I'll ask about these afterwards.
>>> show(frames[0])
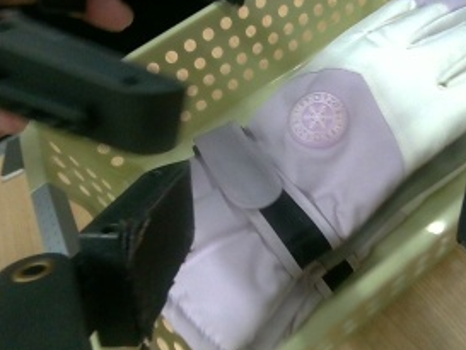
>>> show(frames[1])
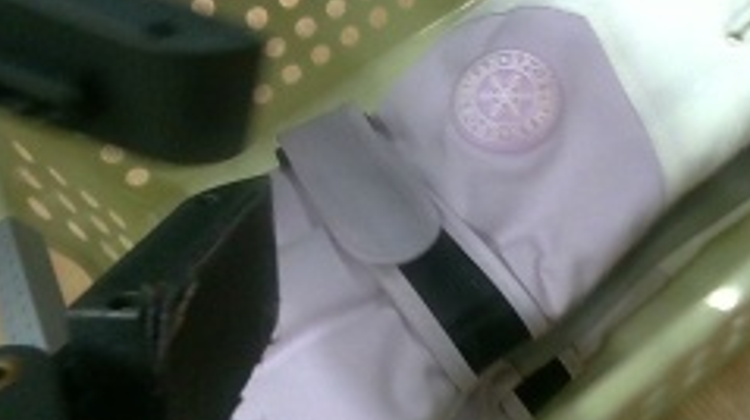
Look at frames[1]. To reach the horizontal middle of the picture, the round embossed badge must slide left.
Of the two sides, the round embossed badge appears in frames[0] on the right.
